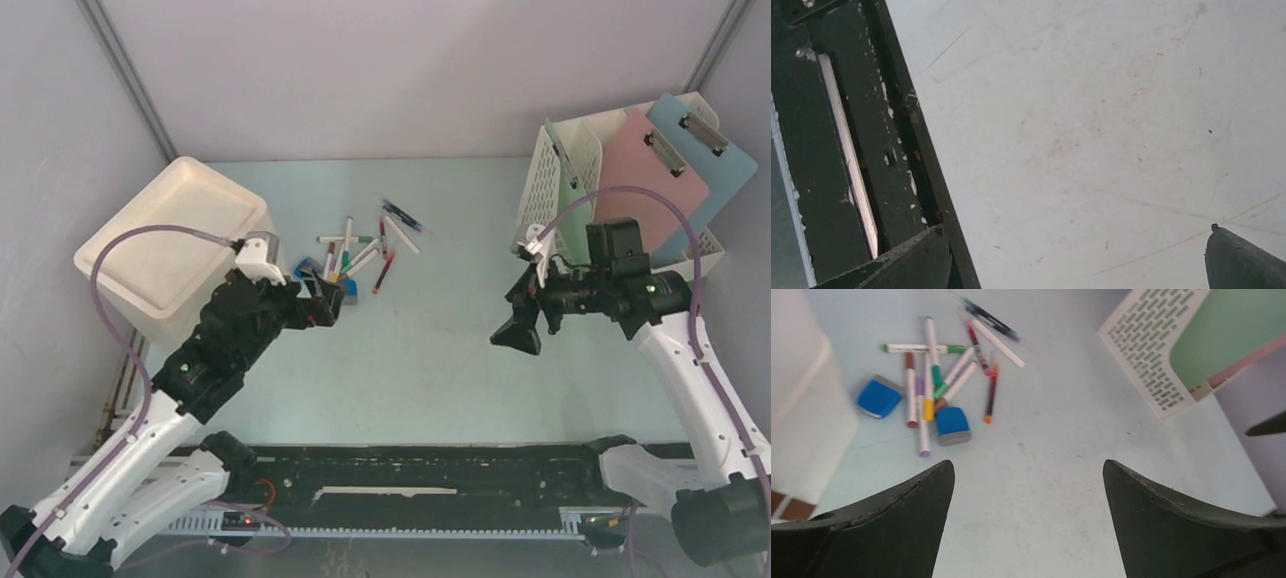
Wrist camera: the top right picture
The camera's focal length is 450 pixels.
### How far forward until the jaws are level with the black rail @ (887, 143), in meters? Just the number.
0.212

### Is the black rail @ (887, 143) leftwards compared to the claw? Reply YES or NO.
YES.

